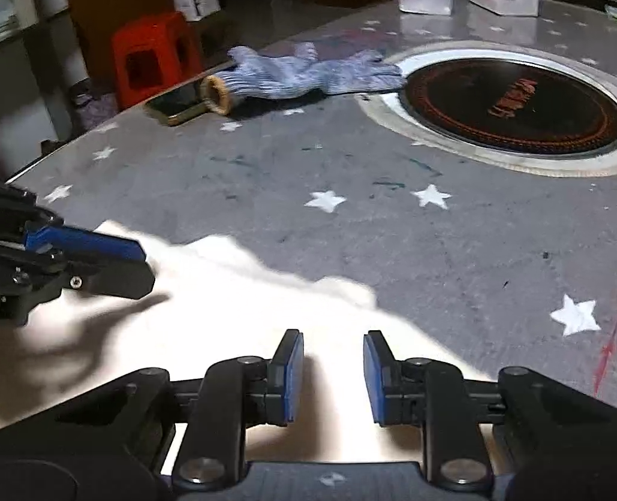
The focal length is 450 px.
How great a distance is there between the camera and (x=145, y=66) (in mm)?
1781

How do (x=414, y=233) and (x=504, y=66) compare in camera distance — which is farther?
(x=504, y=66)

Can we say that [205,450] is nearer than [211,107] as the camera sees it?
Yes

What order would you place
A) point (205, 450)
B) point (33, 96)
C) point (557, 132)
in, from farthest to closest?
point (33, 96)
point (557, 132)
point (205, 450)

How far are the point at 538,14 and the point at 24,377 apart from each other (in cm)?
85.8

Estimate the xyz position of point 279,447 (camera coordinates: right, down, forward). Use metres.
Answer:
(-0.012, 0.078, 0.164)

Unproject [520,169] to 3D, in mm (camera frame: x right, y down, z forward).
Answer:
(152, -57, 292)

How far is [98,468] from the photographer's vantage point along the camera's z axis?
53 millimetres

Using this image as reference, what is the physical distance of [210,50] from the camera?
2.169 m

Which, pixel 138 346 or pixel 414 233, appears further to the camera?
pixel 414 233

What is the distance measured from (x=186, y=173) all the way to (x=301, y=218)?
114 millimetres

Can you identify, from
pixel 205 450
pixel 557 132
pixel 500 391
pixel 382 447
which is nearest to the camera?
pixel 205 450

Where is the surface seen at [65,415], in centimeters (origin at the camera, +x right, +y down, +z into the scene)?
(-4.4, 3.0, 6.7)

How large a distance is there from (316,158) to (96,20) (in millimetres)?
1993

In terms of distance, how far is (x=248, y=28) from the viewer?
314.5 cm

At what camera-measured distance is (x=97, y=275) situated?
178 mm

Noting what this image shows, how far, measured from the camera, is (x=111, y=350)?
0.209 metres

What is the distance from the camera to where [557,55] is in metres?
0.473

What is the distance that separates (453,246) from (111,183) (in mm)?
268

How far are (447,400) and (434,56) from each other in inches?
19.72

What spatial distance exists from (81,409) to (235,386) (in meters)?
0.032

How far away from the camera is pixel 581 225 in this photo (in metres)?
0.241

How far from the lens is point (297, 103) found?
0.404 m
